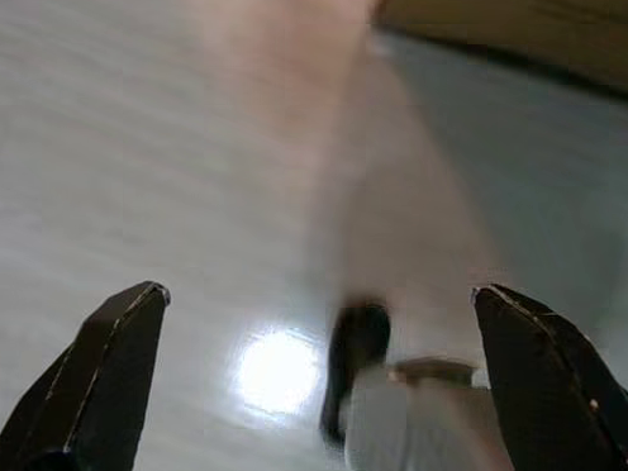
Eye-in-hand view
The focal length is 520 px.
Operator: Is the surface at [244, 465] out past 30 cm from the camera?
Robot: yes
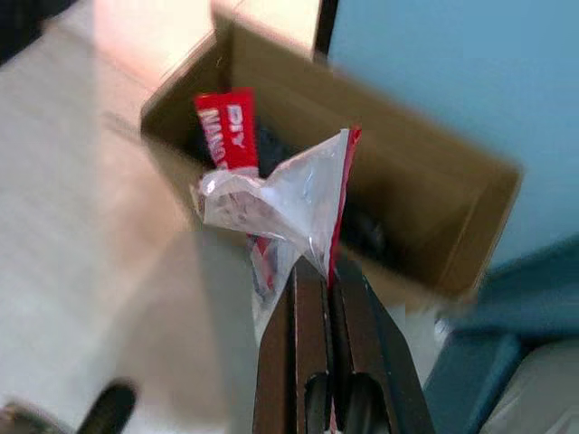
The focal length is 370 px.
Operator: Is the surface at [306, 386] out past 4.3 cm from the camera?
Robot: yes
